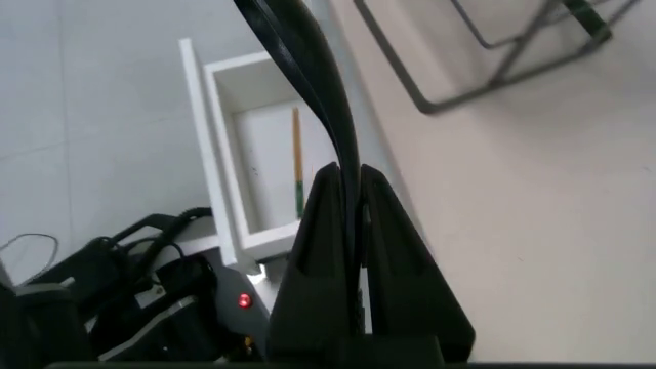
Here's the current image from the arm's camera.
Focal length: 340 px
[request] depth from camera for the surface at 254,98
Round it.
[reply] About 64 cm
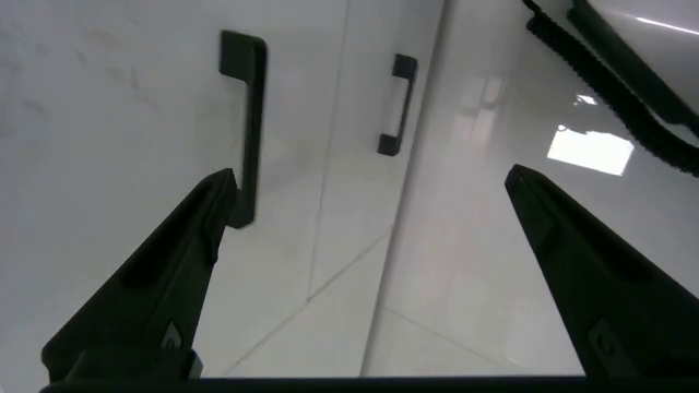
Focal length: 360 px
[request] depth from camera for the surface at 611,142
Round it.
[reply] About 43 cm
